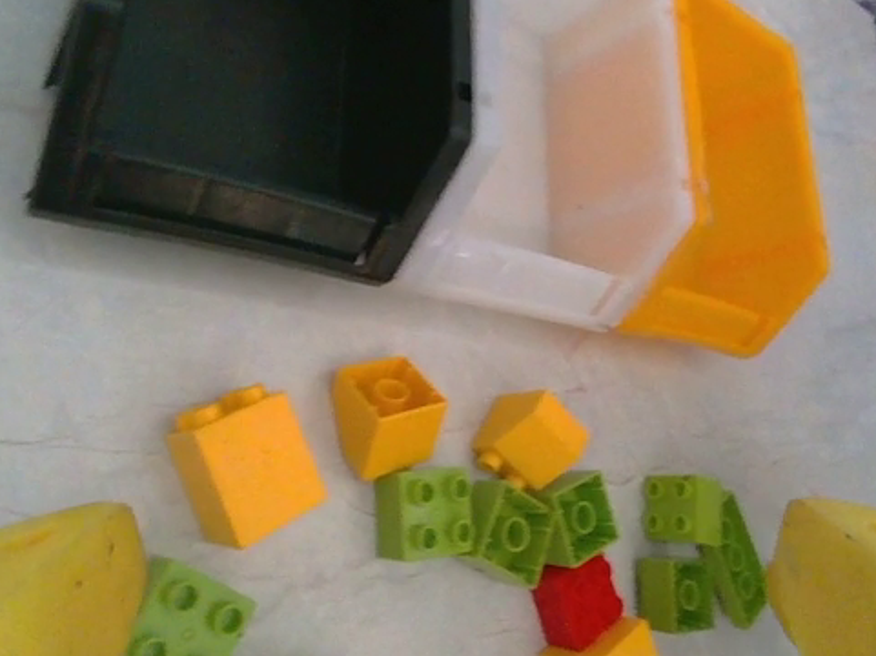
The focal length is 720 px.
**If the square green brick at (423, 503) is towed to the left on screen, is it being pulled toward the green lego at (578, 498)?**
no

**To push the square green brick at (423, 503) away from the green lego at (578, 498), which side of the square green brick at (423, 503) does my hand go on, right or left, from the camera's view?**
right

